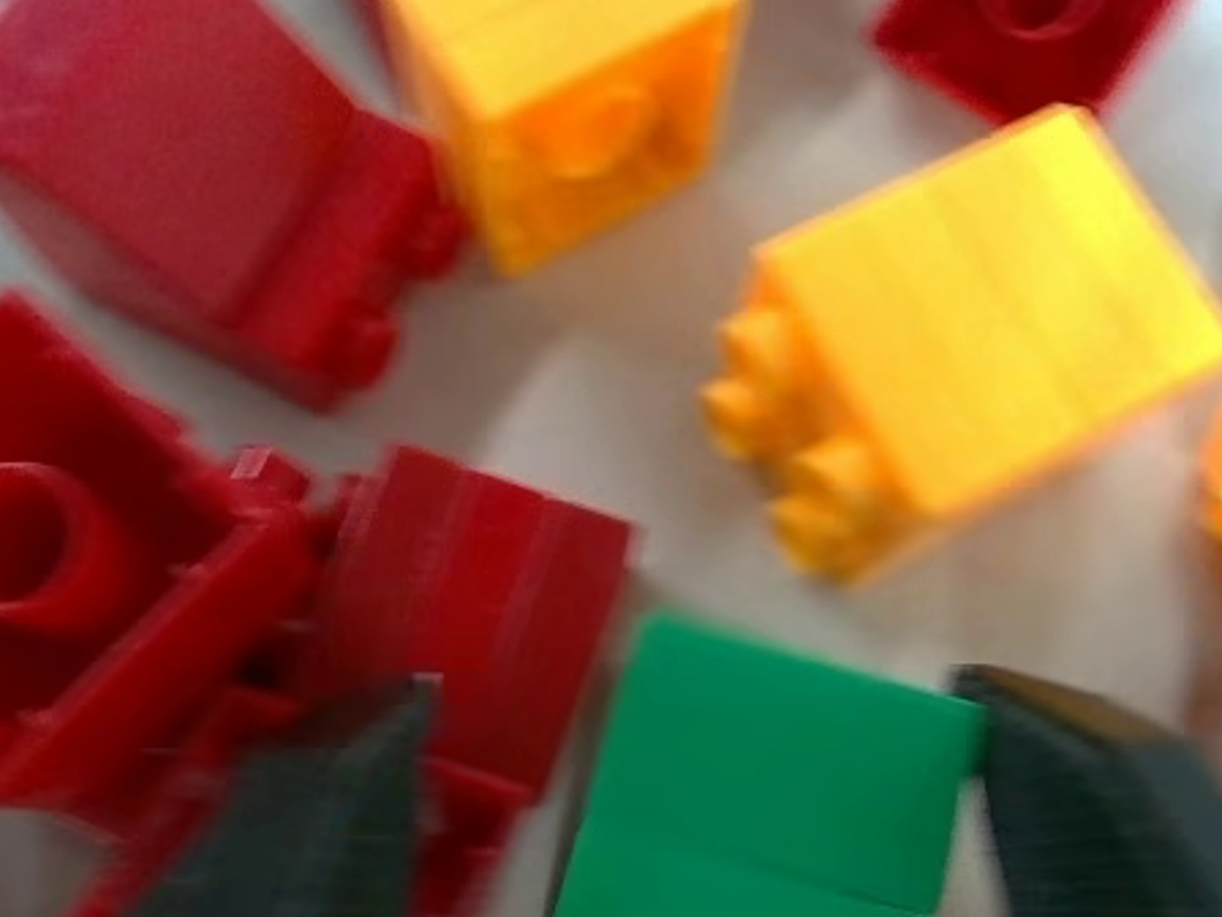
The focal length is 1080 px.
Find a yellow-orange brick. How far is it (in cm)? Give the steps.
Pixel: (929, 344)
Opposite edges: (731, 454), (1157, 218)
Span in pixels = √((1157 - 731)² + (454 - 218)²) = 487 px
Physical span ≈ 4.8 cm
Distance = focal length · physical span / span in pixels = 1080 · 4.8 / 487 = 10.6 cm
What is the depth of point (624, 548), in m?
0.11
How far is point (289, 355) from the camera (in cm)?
10.8
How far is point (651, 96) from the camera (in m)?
0.11
